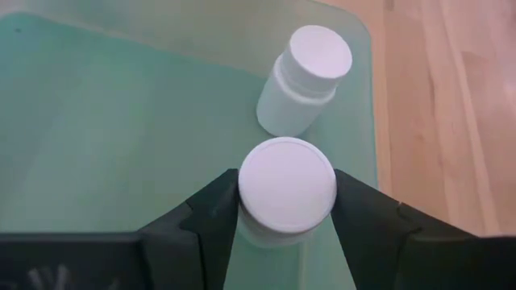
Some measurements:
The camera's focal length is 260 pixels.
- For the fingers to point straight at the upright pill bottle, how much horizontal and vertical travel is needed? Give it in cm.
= right: 0.0 / up: 0.8
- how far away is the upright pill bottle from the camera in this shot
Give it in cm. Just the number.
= 9.5
